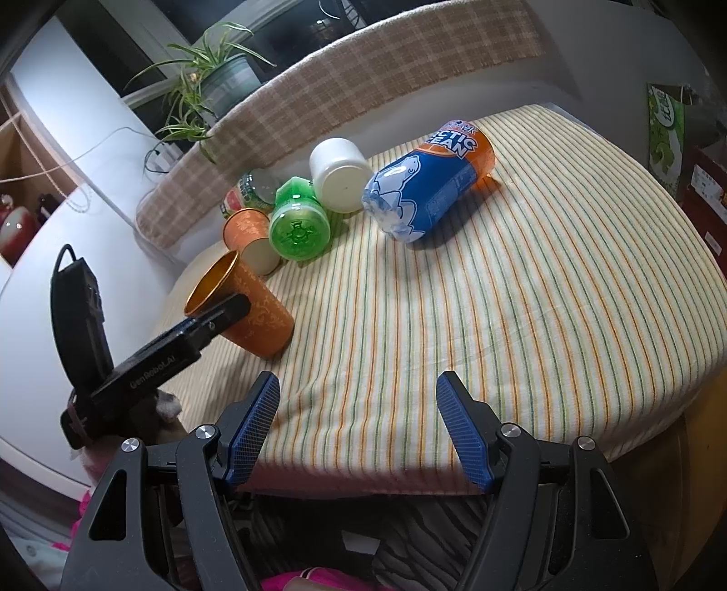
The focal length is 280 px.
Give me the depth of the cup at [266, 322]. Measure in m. About 0.223m.
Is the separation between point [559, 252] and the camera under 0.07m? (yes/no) No.
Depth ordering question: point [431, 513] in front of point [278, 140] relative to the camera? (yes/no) Yes.
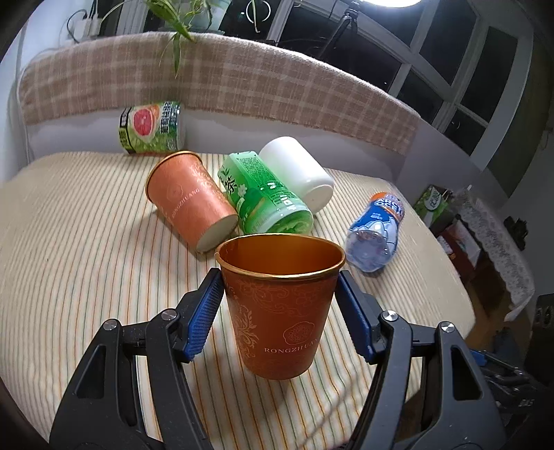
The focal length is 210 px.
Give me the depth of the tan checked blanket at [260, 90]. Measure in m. About 0.310m.
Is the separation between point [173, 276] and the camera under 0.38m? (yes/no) Yes.
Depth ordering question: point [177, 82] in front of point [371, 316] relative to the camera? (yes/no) No.
